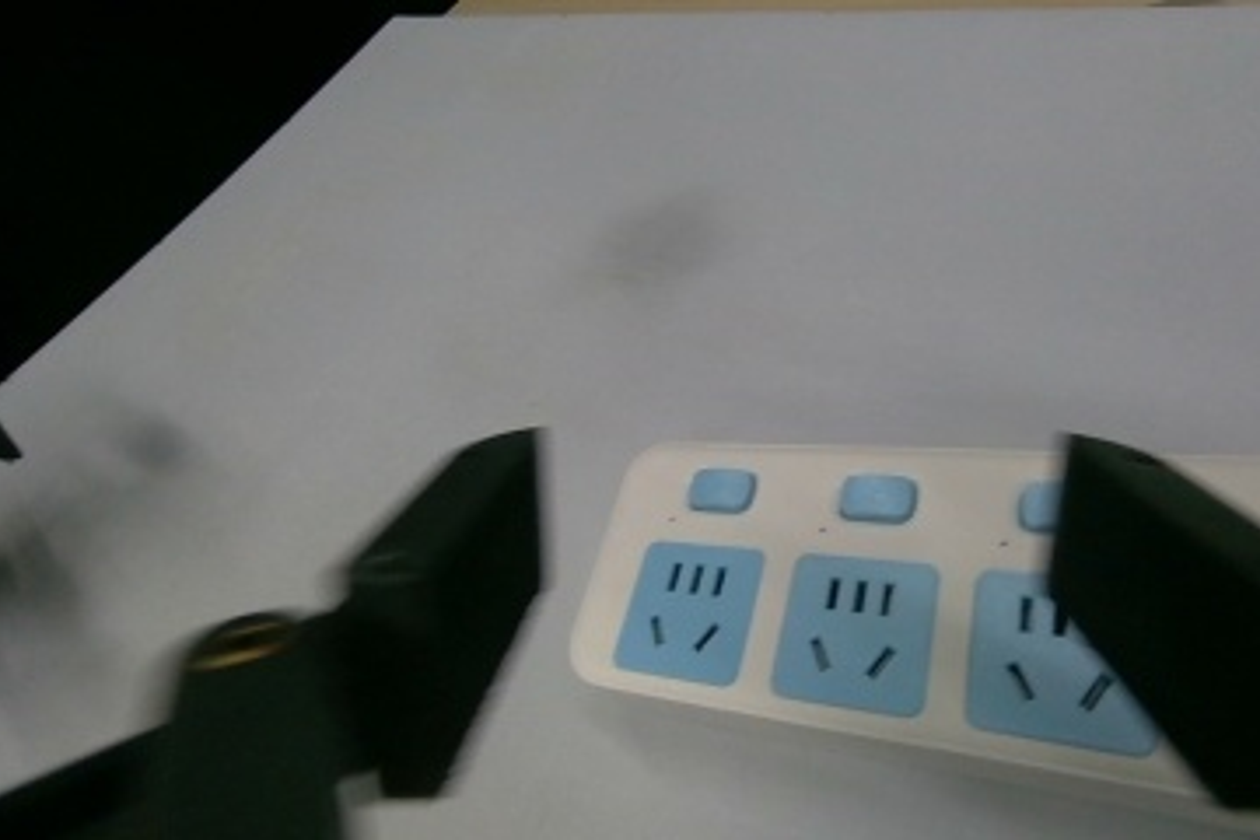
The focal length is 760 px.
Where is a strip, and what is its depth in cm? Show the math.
Position in the image: (960, 607)
Opposite edges: (946, 745), (1011, 451)
Size in the image = √((1011 - 946)² + (745 - 451)²) = 301 px
Physical size ≈ 6.8 cm
Depth = focal length · physical size / size in the image = 760 · 6.8 / 301 = 17.2 cm
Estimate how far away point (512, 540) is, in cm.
8.6
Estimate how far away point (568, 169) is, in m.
0.373
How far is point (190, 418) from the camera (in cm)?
38.5
